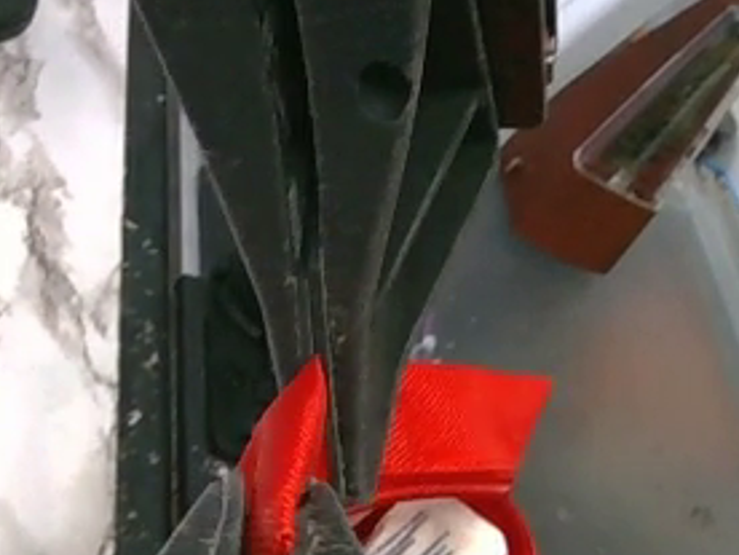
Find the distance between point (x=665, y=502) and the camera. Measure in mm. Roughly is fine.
approximately 683 mm
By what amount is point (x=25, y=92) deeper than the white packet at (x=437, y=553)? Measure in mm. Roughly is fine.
approximately 332 mm
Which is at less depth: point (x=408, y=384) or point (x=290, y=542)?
point (x=290, y=542)
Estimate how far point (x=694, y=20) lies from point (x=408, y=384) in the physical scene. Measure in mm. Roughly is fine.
approximately 532 mm
